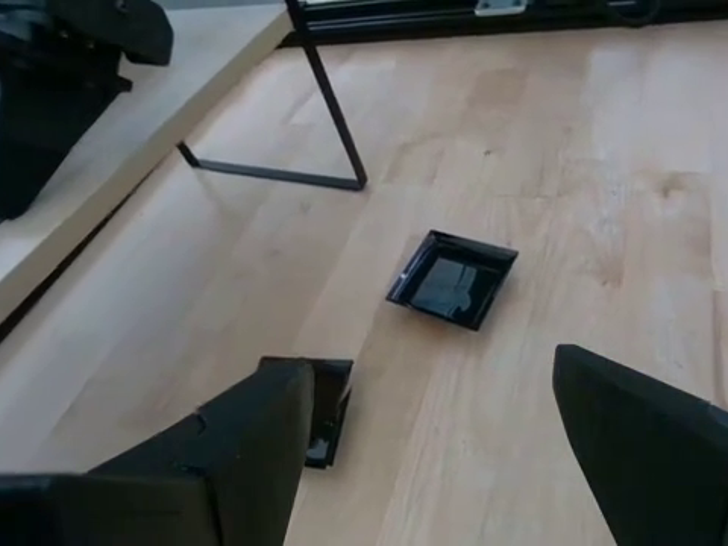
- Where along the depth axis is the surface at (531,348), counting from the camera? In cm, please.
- 27.3 centimetres
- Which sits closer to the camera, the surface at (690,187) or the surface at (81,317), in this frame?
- The surface at (690,187)
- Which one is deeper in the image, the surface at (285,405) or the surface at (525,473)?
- The surface at (525,473)
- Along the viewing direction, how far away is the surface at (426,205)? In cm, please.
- 37.0 centimetres
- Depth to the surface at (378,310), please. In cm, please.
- 32.0 centimetres
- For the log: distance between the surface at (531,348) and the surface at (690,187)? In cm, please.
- 16.1 centimetres
